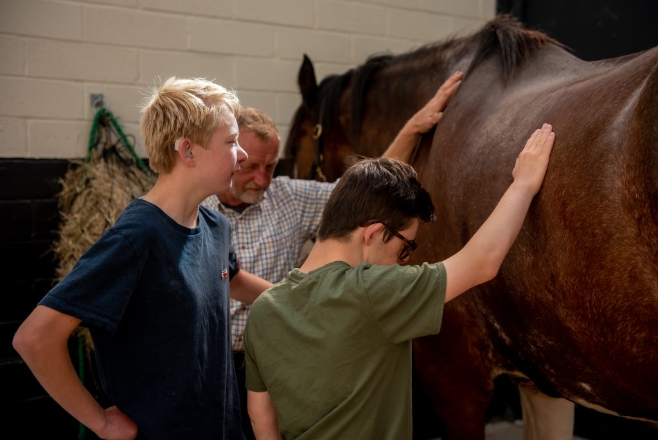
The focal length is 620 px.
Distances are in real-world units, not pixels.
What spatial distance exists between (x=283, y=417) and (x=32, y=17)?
2.35 metres

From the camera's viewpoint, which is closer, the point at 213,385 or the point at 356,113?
the point at 213,385

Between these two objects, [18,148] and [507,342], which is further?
[18,148]

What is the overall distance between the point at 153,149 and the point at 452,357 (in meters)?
1.29

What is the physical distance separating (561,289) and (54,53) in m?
2.46

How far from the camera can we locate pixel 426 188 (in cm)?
223

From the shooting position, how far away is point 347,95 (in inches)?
119

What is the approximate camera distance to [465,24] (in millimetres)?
3938

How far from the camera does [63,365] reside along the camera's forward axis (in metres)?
1.35

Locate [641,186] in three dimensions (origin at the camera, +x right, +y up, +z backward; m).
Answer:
(0.67, 0.07, -1.32)

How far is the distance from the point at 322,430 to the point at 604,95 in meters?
1.04

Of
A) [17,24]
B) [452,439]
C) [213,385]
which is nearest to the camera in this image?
[213,385]

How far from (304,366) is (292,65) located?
246 cm

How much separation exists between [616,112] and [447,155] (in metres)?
0.76

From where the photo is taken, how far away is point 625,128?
1.37 m

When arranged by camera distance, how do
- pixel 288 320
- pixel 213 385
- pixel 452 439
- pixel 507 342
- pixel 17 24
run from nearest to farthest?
pixel 288 320 < pixel 213 385 < pixel 507 342 < pixel 452 439 < pixel 17 24

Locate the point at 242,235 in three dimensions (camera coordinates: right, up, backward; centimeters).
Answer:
(-33, -6, -234)

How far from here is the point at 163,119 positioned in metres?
1.53

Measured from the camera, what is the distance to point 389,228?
1314 millimetres

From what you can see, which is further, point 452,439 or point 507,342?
point 452,439

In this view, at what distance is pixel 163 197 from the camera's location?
1.53m

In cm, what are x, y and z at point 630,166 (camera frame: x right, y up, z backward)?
(65, 12, -134)

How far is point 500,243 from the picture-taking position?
4.33 ft
